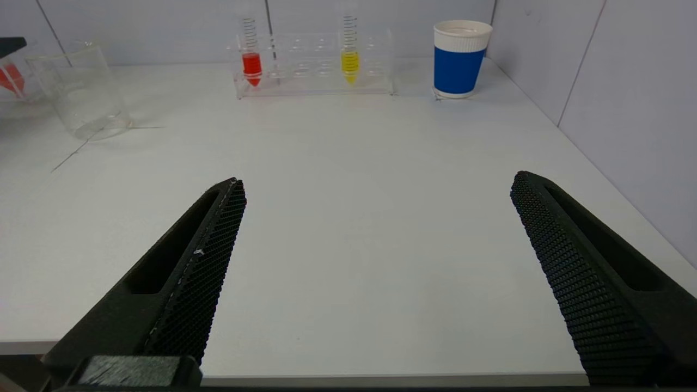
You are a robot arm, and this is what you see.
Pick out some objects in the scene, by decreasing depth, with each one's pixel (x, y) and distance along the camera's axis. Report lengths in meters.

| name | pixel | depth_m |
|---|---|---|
| clear test tube rack | [299, 64] | 0.622 |
| test tube | [251, 59] | 0.517 |
| test tube | [350, 57] | 0.505 |
| blue paper cup | [460, 46] | 0.461 |
| clear glass beaker | [79, 83] | 0.406 |

